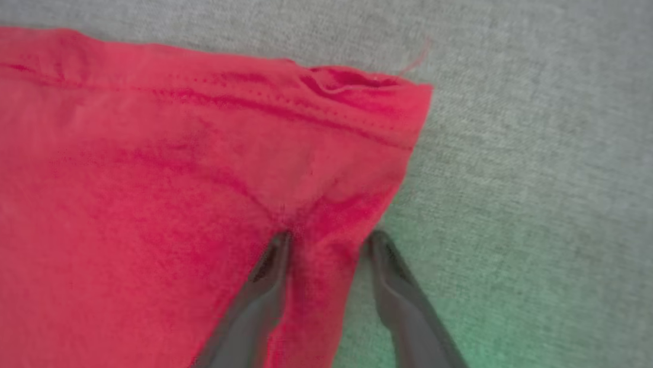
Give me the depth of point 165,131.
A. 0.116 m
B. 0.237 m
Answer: A. 0.116 m
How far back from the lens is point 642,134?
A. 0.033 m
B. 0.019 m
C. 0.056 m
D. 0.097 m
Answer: D. 0.097 m
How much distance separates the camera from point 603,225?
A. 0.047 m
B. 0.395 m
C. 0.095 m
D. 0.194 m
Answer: C. 0.095 m
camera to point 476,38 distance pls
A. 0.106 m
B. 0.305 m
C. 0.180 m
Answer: A. 0.106 m
